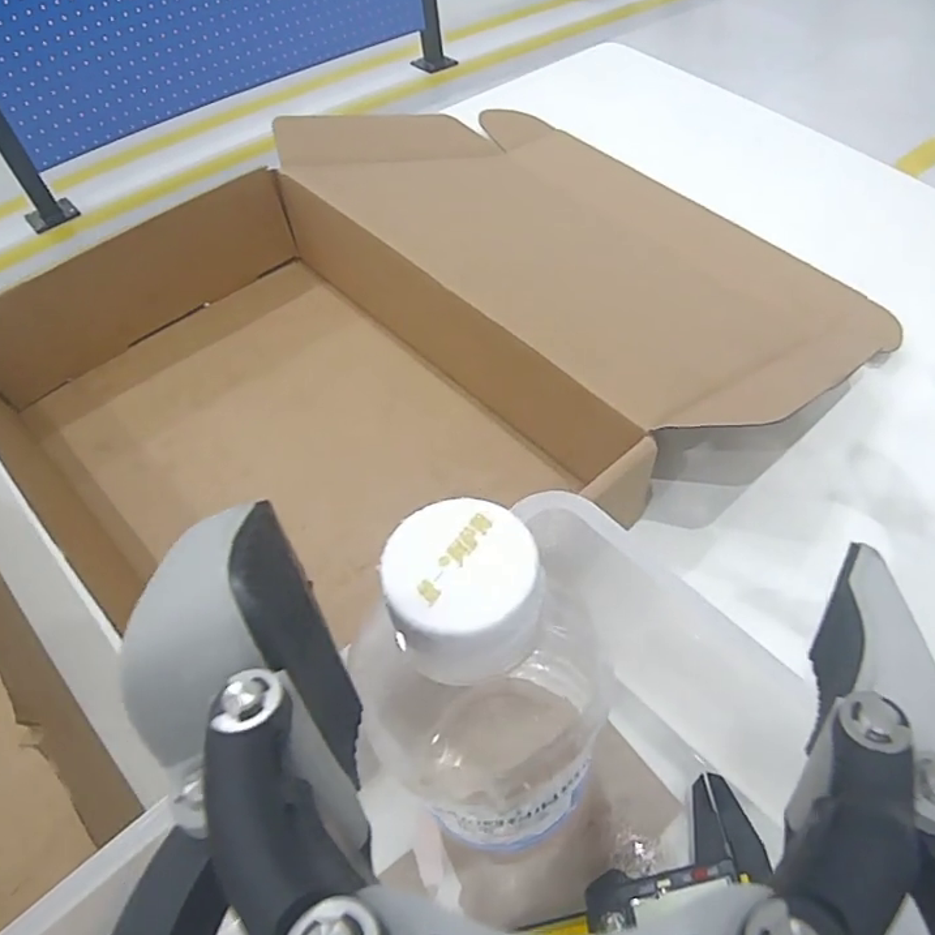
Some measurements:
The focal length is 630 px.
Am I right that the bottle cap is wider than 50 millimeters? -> no
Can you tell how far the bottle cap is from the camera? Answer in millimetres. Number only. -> 112
